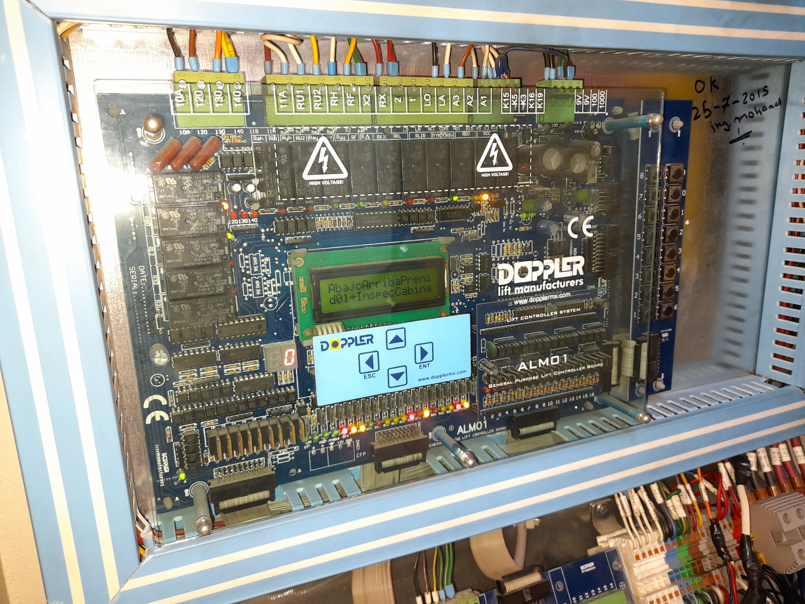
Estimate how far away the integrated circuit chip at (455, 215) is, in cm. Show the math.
Edges: (436, 215), (471, 213)
True span: about 2.0 cm
Span in the image = sqrt((471 - 436)^2 + (215 - 213)^2) = 35 px
Focal length: about 580 px
Distance = focal length * true span / span in the image = 580 * 2.0 / 35 = 33.1 cm
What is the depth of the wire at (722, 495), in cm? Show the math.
Edges: (719, 473), (719, 521)
True span: about 3.3 cm
Span in the image = 521 - 473 = 48 px
Distance = focal length * true span / span in the image = 580 * 3.3 / 48 = 39.9 cm
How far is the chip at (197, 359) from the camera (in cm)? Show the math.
Edges: (172, 364), (217, 356)
True span: about 2.2 cm
Span in the image = sqrt((217 - 172)^2 + (364 - 356)^2) = 46 px
Distance = focal length * true span / span in the image = 580 * 2.2 / 46 = 27.7 cm
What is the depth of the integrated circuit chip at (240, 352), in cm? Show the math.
Edges: (219, 357), (260, 349)
True span: about 2.1 cm
Span in the image = sqrt((260 - 219)^2 + (357 - 349)^2) = 42 px
Distance = focal length * true span / span in the image = 580 * 2.1 / 42 = 29.0 cm
